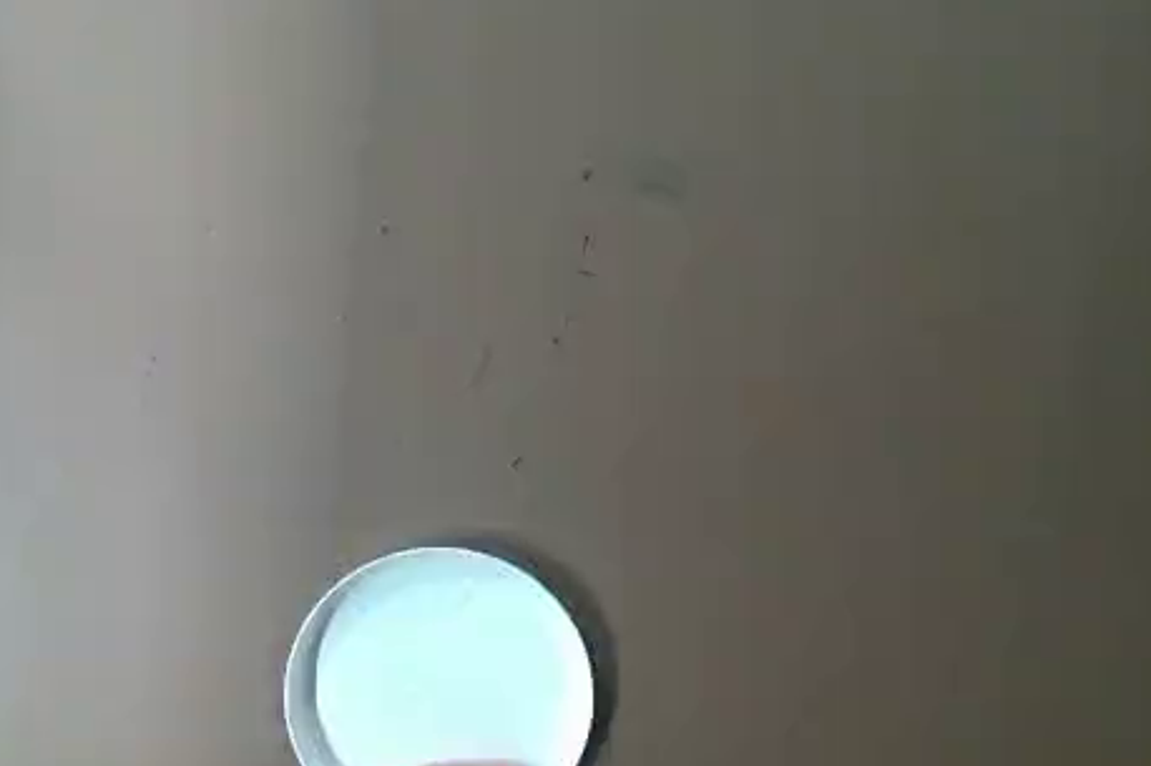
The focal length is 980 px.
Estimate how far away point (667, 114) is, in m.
0.562
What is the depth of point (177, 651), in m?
0.595
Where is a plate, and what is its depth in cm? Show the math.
Pixel: (438, 659)
Edge pixels: (285, 698), (591, 698)
Apparent size = 591 - 285 = 306 px
Physical size ≈ 18.4 cm
Distance from the camera = focal length * physical size / apparent size = 980 * 18.4 / 306 = 58.9 cm
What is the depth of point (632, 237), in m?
0.569
